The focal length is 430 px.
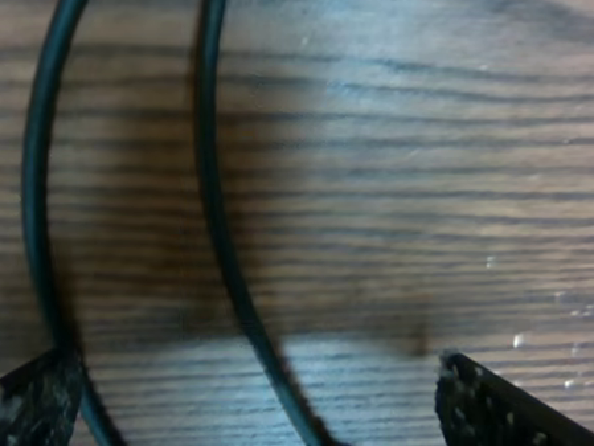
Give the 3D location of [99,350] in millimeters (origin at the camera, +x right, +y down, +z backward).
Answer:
(-46, 30, -97)

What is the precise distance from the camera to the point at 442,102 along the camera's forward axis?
0.092 metres

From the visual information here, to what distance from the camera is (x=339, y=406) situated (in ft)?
0.354

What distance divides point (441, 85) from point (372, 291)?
1.86 inches

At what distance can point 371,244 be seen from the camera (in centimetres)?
9.8

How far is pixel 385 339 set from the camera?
0.105 metres

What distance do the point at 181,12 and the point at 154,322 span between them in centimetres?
6.6

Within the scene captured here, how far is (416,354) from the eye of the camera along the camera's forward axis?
10.7 centimetres

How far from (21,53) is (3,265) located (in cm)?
4.5

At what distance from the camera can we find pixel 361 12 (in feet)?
0.282

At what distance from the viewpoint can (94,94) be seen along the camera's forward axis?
0.273 ft

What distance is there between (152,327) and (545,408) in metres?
0.077

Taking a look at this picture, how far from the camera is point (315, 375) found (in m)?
0.105

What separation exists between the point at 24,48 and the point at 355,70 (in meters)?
0.066

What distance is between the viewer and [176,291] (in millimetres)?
96

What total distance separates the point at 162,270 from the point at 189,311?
12 mm

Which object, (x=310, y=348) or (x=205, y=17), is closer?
(x=205, y=17)

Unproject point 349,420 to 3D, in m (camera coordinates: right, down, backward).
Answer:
(0.013, 0.049, -0.109)

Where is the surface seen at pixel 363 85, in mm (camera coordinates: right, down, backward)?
(13, -28, -89)
